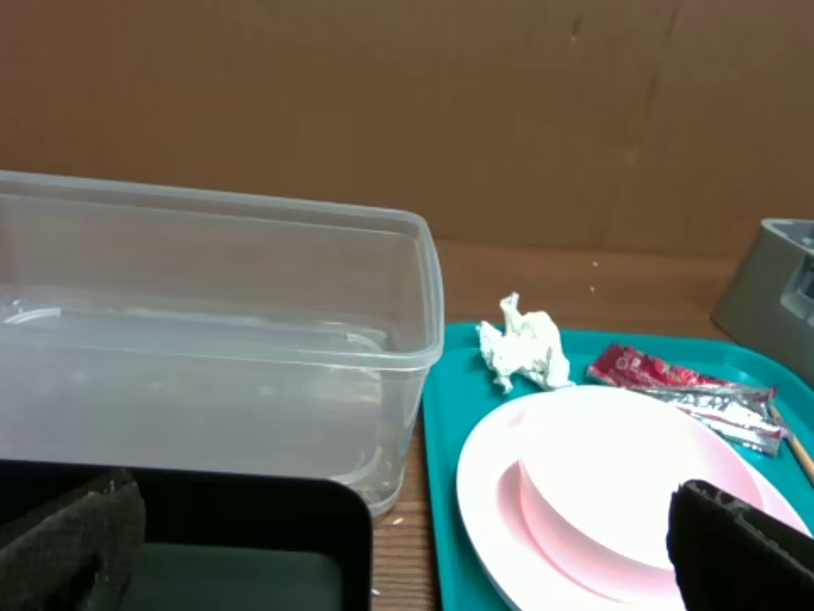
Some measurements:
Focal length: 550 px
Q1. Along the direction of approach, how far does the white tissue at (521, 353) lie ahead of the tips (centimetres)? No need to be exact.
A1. 27 cm or so.

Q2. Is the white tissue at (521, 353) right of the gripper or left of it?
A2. Confirmed: right.

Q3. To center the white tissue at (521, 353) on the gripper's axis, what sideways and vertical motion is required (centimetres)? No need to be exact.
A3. Move 8 cm right and 13 cm down.

